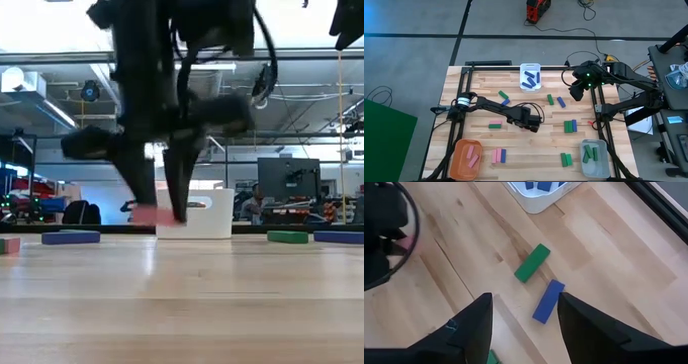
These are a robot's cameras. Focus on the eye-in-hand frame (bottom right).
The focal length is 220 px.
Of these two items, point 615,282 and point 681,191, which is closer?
point 615,282

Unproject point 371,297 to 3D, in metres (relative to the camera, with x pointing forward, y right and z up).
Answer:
(0.404, -0.305, -0.048)

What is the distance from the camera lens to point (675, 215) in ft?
1.275

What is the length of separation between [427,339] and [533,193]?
0.402 metres

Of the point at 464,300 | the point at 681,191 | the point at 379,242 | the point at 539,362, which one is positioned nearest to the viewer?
the point at 379,242

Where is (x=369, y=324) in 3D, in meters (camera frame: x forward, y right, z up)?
(0.395, -0.302, -0.099)

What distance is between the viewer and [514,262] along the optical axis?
0.402m

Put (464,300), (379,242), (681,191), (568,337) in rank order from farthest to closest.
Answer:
1. (681,191)
2. (464,300)
3. (379,242)
4. (568,337)

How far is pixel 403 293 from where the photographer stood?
1.321ft

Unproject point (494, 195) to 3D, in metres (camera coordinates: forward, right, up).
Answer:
(0.429, -0.064, 0.158)

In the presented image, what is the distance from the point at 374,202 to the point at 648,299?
0.438 m

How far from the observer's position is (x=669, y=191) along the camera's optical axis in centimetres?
129.2

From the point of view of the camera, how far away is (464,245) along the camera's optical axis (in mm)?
413

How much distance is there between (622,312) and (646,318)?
38 millimetres

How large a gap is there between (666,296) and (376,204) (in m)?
0.459

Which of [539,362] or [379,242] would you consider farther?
[539,362]

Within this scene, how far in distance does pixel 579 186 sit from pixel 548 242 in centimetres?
12.9

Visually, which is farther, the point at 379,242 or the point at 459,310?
the point at 459,310

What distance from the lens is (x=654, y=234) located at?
1.304 ft

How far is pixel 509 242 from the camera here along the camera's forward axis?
16.12 inches

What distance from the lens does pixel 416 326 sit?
0.390 m

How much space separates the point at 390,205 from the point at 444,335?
0.912 ft

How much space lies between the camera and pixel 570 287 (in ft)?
1.276
